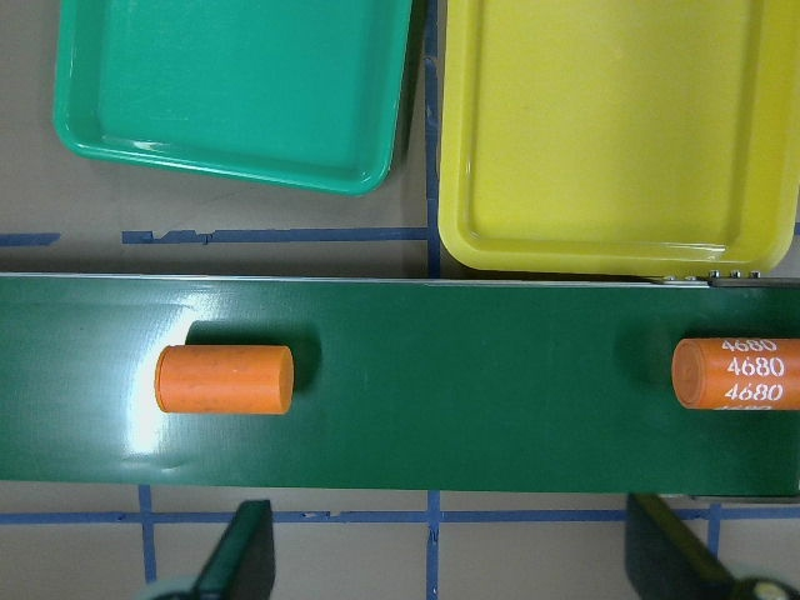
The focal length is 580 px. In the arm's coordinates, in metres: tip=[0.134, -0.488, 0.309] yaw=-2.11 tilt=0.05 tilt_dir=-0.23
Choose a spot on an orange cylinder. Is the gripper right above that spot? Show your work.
Orange cylinder: at (245, 380)
Spot straight below the gripper: (426, 361)
Offset right in the image ≈ -0.116 m
Offset up in the image ≈ -0.004 m
Image right, in the arm's axes = (cos(yaw), sin(yaw)) = (cos(-2.11), sin(-2.11)) = (-0.513, -0.858)
Image up, in the arm's axes = (-sin(yaw), cos(yaw)) = (0.858, -0.513)
Move = offset right × image right + offset up × image up = -0.116 × (-0.513, -0.858) + (-0.004) × (0.858, -0.513) = (0.056, 0.102) m
Goal = tip + move = (0.134, -0.488) + (0.056, 0.102) = (0.190, -0.386) m
Length of the move = √(0.056² + 0.102²) = 0.116 m
Lined up (within 0.02 m)? 0.116 ≥ 0.02, so no
